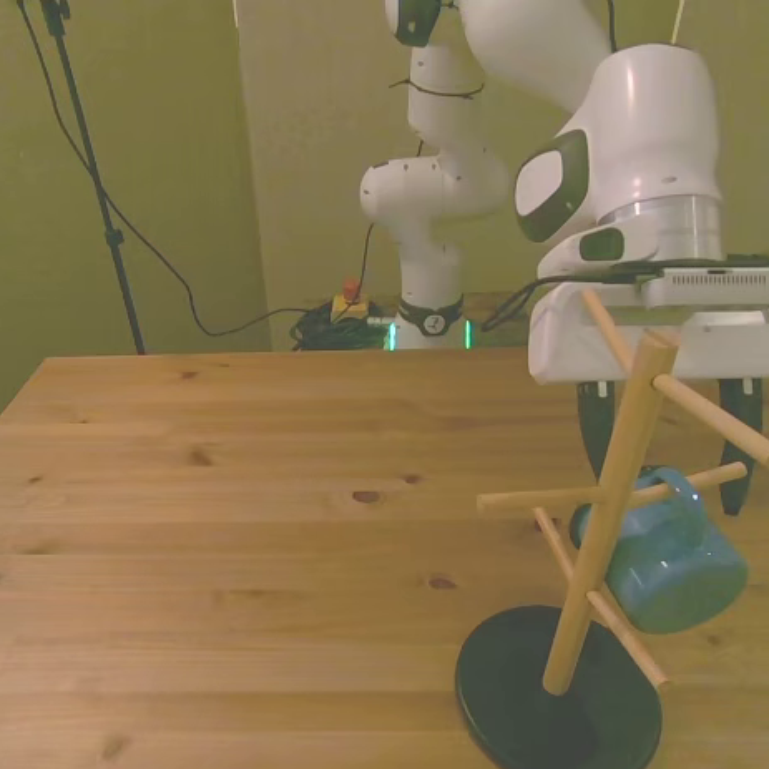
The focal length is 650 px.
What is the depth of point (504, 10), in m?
0.629
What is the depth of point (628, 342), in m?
0.470
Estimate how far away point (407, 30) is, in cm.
79.5
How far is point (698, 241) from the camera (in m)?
0.450
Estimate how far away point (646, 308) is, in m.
0.475
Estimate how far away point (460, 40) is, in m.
0.817
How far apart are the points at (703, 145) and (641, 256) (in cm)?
9.1
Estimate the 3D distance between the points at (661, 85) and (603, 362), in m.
0.199
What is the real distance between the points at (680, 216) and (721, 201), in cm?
4.0
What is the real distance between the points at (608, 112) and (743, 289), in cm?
16.4
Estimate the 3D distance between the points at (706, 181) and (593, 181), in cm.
7.9
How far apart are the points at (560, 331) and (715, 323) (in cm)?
11.3
